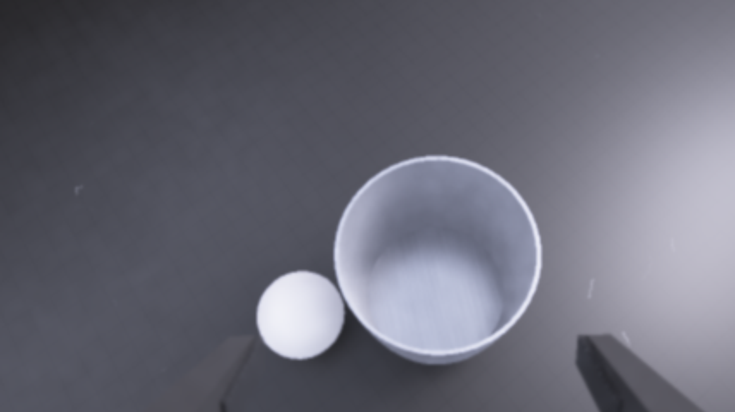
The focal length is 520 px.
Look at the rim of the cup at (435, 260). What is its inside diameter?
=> 0.076m
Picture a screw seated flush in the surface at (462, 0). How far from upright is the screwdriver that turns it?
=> 0°
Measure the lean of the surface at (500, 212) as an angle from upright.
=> 1°
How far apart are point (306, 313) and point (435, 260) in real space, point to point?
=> 0.075m
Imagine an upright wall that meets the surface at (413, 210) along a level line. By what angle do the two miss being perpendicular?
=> 86°
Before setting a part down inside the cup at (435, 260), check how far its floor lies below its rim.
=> 0.073m
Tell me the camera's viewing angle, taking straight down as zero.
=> 23°
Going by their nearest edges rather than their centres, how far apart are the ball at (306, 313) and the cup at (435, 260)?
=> 0.008m
